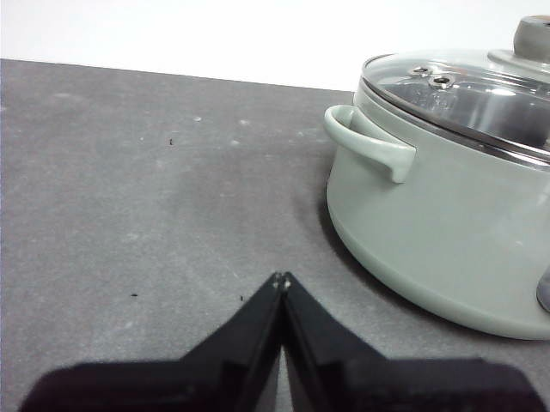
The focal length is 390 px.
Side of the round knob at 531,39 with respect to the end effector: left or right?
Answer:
right
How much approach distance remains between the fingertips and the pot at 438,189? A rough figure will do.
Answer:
104 millimetres
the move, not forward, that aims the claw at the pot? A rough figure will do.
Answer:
right by 92 millimetres, up by 1 millimetre
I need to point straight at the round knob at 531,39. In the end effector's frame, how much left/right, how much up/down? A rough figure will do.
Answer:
right by 169 millimetres, up by 86 millimetres
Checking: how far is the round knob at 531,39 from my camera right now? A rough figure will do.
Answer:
263 millimetres
